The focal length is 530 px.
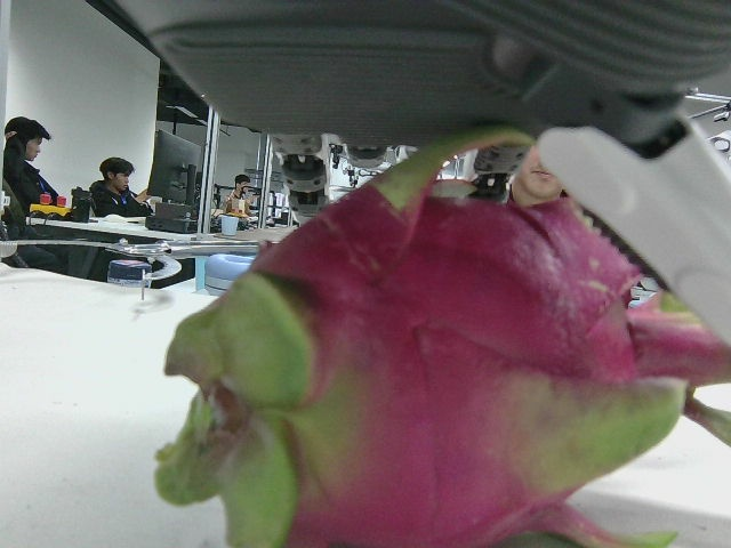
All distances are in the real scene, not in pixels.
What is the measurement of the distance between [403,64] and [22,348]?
0.286 metres

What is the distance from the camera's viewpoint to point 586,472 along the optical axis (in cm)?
10.2

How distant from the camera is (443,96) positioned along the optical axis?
0.086m

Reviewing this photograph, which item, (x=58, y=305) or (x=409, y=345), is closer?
(x=409, y=345)

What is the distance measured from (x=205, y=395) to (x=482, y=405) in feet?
0.168

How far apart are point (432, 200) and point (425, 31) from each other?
1.51 inches

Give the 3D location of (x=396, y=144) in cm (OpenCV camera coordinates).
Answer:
(0.6, -2.5, 10.3)

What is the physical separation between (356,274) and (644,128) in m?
0.052

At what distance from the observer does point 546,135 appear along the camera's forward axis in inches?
3.30

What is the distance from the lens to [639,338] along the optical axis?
0.119 m

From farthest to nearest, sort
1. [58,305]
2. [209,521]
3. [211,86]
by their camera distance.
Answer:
[58,305]
[209,521]
[211,86]

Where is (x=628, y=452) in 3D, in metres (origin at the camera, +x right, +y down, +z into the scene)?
(0.051, 0.035, 0.103)

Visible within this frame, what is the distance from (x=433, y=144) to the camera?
100mm

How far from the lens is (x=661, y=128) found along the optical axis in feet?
0.247

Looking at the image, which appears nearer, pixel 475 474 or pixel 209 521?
pixel 475 474

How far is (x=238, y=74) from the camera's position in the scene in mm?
84

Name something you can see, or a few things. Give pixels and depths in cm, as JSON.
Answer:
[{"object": "fruit", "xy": [457, 376], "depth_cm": 9.6}]

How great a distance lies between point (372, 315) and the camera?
3.81 inches
